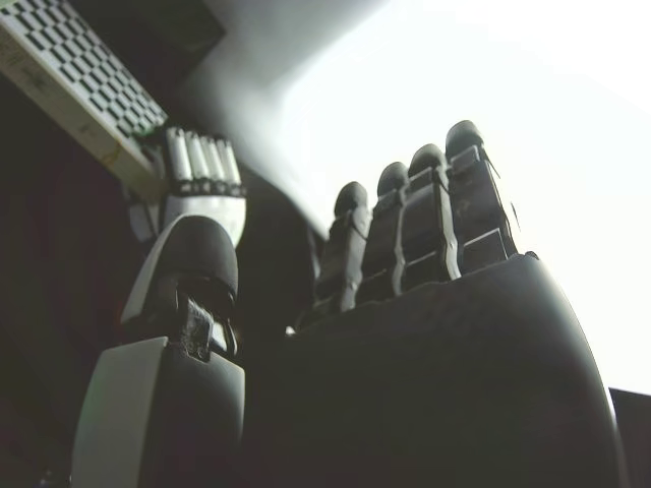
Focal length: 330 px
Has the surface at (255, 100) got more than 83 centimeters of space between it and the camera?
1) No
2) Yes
1)
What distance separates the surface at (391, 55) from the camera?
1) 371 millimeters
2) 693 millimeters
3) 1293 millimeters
1)
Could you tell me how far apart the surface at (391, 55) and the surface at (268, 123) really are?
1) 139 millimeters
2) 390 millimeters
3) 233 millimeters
3)
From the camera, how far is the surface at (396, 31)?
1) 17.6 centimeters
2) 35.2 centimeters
2)
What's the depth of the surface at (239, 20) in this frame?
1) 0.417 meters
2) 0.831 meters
1)
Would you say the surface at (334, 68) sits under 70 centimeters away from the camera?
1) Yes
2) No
1)
